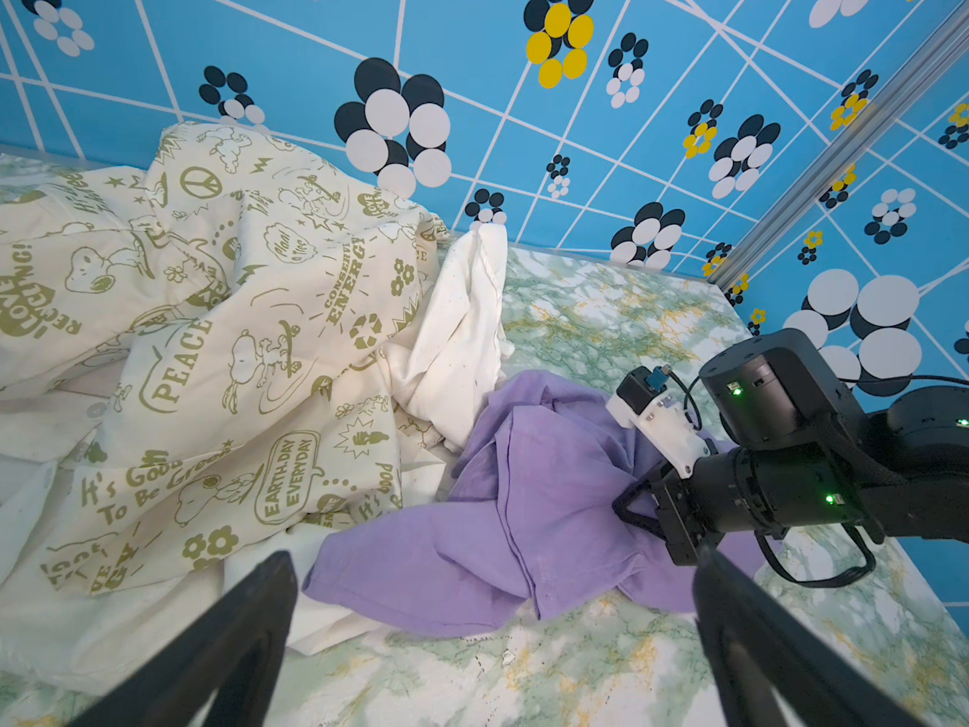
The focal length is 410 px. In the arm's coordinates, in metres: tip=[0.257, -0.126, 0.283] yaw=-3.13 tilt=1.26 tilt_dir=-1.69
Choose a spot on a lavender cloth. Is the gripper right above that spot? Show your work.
Lavender cloth: at (441, 566)
Spot straight below the gripper: (340, 699)
Gap right in the image ≈ 0.049 m
Gap up in the image ≈ 0.066 m
Image right, in the arm's axes = (cos(yaw), sin(yaw)) = (cos(-3.13), sin(-3.13)) = (-1.000, -0.012)
Image up, in the arm's axes = (-sin(yaw), cos(yaw)) = (0.012, -1.000)
Move = gap right × image right + gap up × image up = 0.049 × (-1.000, -0.012) + 0.066 × (0.012, -1.000) = (-0.048, -0.067) m
New position = tip + move = (0.257, -0.126) + (-0.048, -0.067) = (0.209, -0.193) m
Length of the move = √((-0.048)² + (-0.067)²) = 0.082 m
Lined up (within 0.02 m)? 0.082 ≥ 0.02, so no
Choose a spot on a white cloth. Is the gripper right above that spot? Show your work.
White cloth: at (445, 372)
Spot straight below the gripper: (340, 699)
Gap right in the image ≈ 0.038 m
Gap up in the image ≈ 0.228 m
Image right, in the arm's axes = (cos(yaw), sin(yaw)) = (cos(-3.13), sin(-3.13)) = (-1.000, -0.012)
Image up, in the arm's axes = (-sin(yaw), cos(yaw)) = (0.012, -1.000)
Move = gap right × image right + gap up × image up = 0.038 × (-1.000, -0.012) + 0.228 × (0.012, -1.000) = (-0.035, -0.228) m
New position = tip + move = (0.257, -0.126) + (-0.035, -0.228) = (0.222, -0.354) m
Length of the move = √((-0.035)² + (-0.228)²) = 0.231 m
Lined up (within 0.02 m)? 0.231 ≥ 0.02, so no
